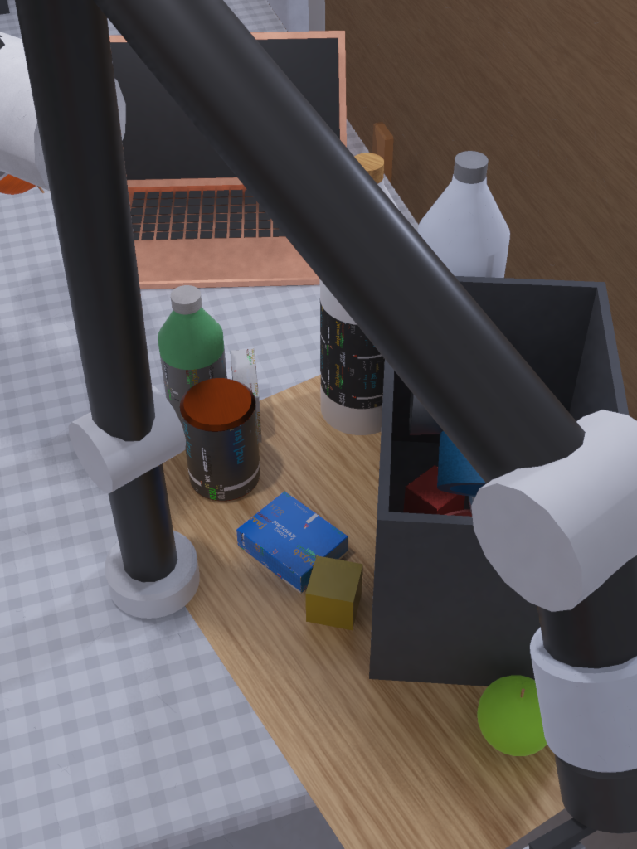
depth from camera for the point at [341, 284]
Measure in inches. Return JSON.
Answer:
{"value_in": 19.9}
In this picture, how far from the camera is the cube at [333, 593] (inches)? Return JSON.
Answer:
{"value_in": 38.3}
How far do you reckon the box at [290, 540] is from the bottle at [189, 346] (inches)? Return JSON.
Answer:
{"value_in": 8.6}
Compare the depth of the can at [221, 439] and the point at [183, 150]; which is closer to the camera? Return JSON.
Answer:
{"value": "can at [221, 439]"}
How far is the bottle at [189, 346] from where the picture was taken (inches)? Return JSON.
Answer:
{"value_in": 42.6}
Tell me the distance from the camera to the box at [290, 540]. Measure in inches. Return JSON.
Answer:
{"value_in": 40.9}
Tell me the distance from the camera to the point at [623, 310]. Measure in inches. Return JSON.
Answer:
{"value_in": 57.8}
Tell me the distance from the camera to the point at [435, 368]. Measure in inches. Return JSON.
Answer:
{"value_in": 19.3}
